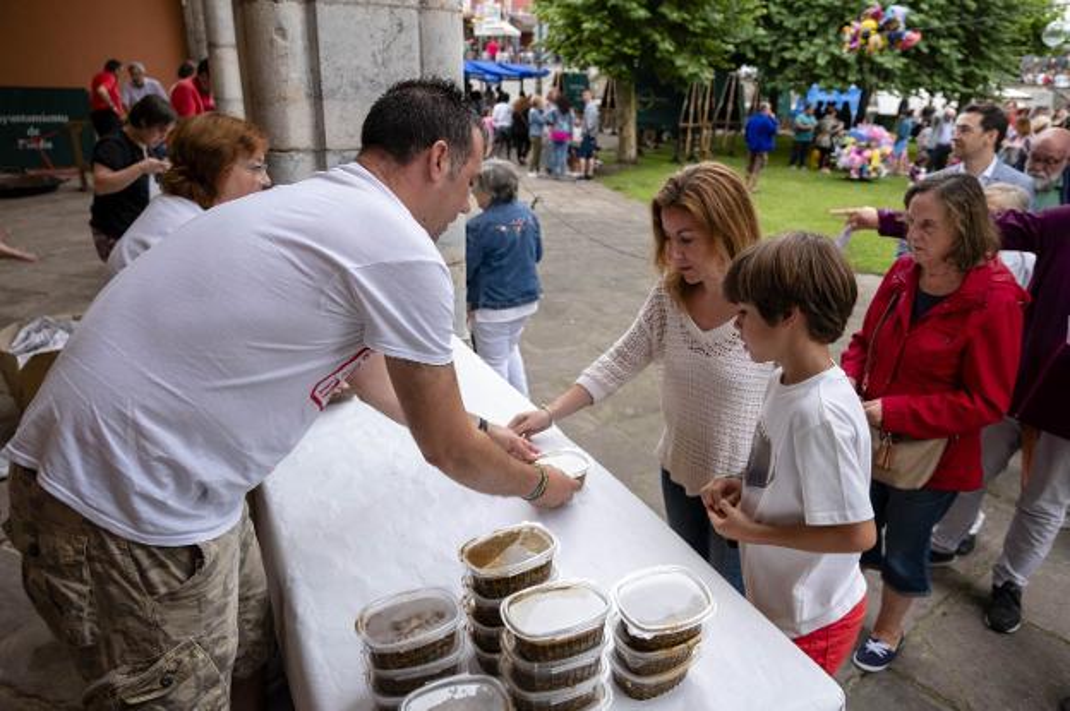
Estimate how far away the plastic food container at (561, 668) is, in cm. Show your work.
Edges: (501, 670), (605, 665)
Actual size ≈ 19.3 cm
Apparent size = √((605 - 501)² + (670 - 665)²) = 104 px
Focal length ≈ 670 px
Distance = focal length · actual size / apparent size = 670 · 19.3 / 104 = 124.3 cm
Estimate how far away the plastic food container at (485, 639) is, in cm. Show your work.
Edges: (470, 619), (499, 653)
Actual size ≈ 9.4 cm
Apparent size = √((499 - 470)² + (653 - 619)²) = 45 px
Distance = focal length · actual size / apparent size = 670 · 9.4 / 45 = 140.0 cm
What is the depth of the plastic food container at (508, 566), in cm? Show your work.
Edges: (464, 580), (557, 545)
Actual size ≈ 22.0 cm
Apparent size = √((557 - 464)² + (580 - 545)²) = 99 px
Distance = focal length · actual size / apparent size = 670 · 22.0 / 99 = 148.9 cm
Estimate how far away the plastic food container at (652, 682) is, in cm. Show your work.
Edges: (611, 665), (691, 668)
Actual size ≈ 15.9 cm
Apparent size = √((691 - 611)² + (668 - 665)²) = 80 px
Distance = focal length · actual size / apparent size = 670 · 15.9 / 80 = 133.2 cm
